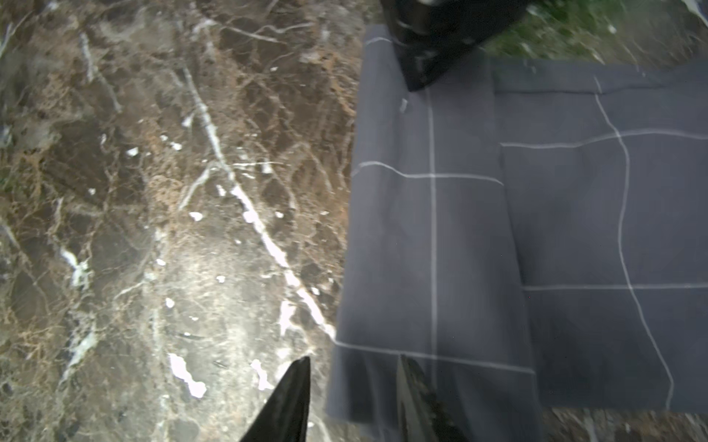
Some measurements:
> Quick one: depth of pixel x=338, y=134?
about 192 mm
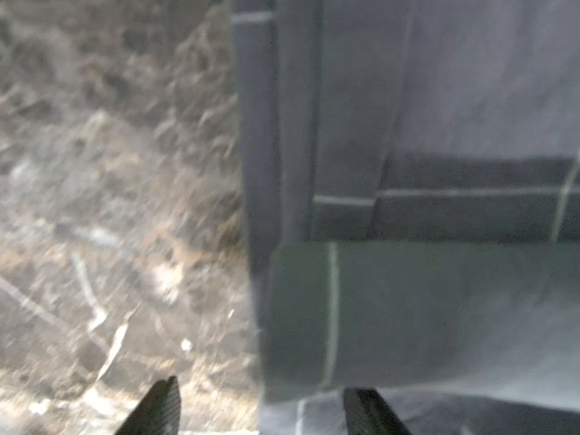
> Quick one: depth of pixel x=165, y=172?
about 83 mm
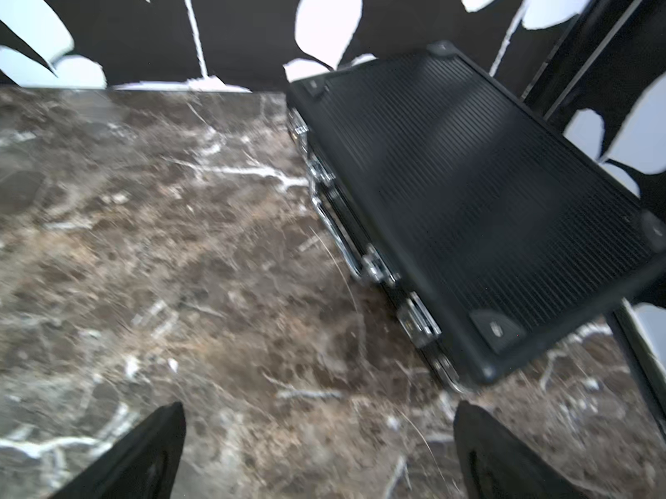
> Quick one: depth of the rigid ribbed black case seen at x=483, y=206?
about 220 mm
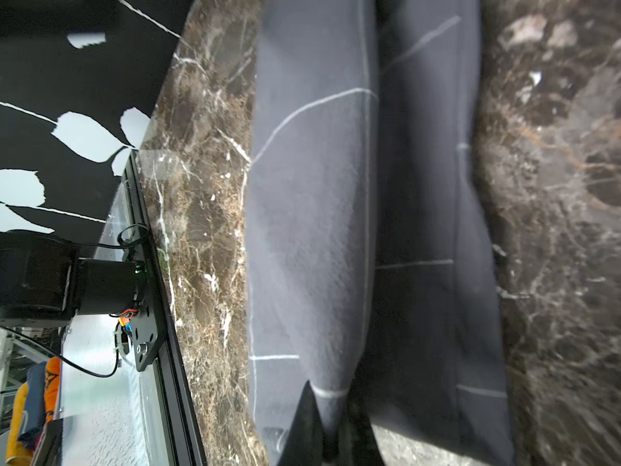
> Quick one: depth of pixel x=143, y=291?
about 344 mm
